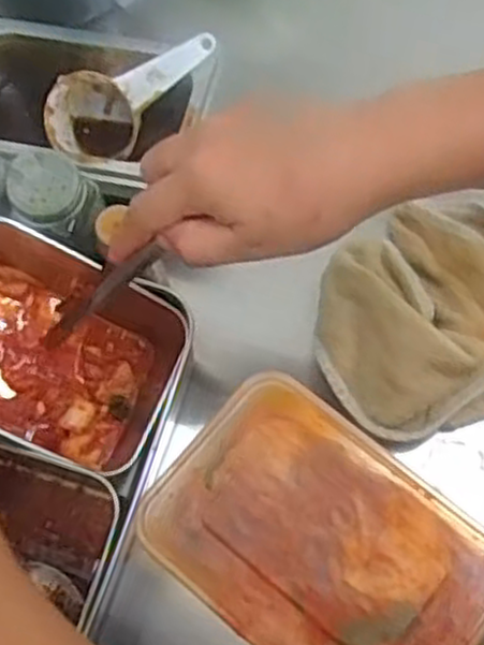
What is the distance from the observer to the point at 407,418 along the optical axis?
18.00 inches

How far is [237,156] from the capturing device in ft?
1.080

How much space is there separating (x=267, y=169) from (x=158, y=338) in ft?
0.678

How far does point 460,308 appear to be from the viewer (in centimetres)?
46.4

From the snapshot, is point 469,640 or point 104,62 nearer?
point 469,640

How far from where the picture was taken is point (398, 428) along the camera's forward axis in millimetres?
459

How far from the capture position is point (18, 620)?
10.78 inches

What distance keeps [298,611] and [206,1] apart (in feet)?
1.688

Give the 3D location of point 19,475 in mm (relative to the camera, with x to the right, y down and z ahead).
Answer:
(-125, 87, 463)

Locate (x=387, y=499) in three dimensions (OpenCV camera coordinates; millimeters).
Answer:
(75, 91, 413)

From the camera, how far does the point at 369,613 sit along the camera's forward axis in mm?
393

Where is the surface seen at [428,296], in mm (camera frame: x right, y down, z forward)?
(110, -15, 475)

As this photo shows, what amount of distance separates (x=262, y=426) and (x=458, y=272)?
153 millimetres

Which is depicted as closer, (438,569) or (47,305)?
(438,569)

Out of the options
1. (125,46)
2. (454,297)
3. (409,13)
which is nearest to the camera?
(454,297)

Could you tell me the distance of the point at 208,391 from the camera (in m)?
0.539

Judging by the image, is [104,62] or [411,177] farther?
[104,62]

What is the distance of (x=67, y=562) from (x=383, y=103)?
29.4 cm

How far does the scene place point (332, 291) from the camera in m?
0.482

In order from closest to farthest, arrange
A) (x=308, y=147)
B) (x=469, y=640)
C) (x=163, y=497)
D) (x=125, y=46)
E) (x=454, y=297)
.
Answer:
(x=308, y=147)
(x=469, y=640)
(x=163, y=497)
(x=454, y=297)
(x=125, y=46)

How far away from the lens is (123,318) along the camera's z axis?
0.502 m

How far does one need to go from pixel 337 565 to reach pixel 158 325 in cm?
18.7

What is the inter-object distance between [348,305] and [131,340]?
0.133 metres
